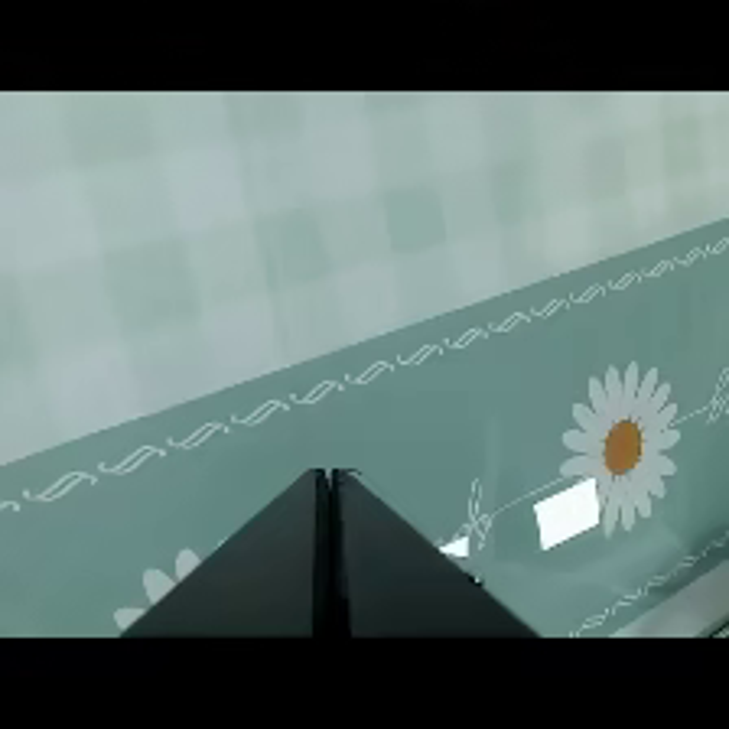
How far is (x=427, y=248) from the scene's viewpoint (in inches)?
17.58

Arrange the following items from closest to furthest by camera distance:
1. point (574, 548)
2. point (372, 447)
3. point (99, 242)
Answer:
point (99, 242) < point (372, 447) < point (574, 548)

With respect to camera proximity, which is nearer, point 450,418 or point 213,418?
point 213,418

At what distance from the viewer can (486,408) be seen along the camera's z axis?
0.48 m

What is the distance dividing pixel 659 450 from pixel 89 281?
1.367ft

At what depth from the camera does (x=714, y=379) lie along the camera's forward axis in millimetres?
590

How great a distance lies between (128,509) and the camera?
374 mm

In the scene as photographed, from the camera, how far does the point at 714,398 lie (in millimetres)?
593

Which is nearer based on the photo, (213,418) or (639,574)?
(213,418)

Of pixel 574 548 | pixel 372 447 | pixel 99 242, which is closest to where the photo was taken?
pixel 99 242

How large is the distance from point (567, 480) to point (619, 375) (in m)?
0.08

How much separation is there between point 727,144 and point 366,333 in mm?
331

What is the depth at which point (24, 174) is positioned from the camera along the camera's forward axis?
338 mm

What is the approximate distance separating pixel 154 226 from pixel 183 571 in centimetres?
17.0

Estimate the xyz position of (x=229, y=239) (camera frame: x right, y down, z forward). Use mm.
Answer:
(-54, -68, 387)

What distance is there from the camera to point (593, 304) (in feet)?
1.70

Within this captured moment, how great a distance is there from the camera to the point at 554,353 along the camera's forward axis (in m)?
0.51

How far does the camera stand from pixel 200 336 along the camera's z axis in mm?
384

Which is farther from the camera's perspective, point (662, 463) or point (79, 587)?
point (662, 463)

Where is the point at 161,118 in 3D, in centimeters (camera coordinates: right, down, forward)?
(-8.3, -12.1, 36.5)

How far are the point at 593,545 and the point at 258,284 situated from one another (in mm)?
308

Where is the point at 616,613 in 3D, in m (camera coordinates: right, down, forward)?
(0.199, 0.170, 0.560)

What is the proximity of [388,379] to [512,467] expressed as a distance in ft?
0.37
